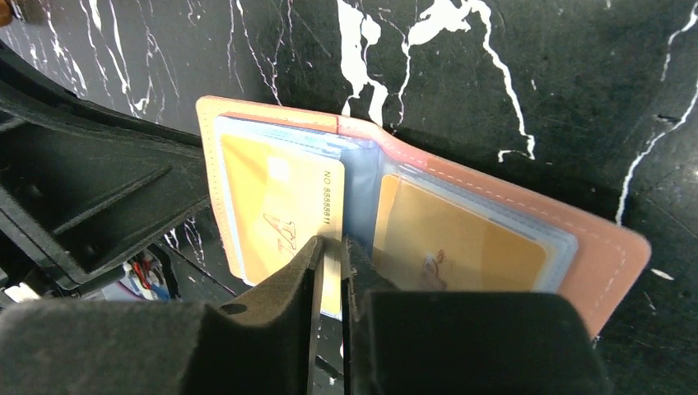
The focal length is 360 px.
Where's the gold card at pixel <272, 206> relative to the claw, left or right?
left

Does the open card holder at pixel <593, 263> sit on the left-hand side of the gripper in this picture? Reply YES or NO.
NO

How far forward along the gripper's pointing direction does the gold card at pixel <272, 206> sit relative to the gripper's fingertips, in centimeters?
1.7

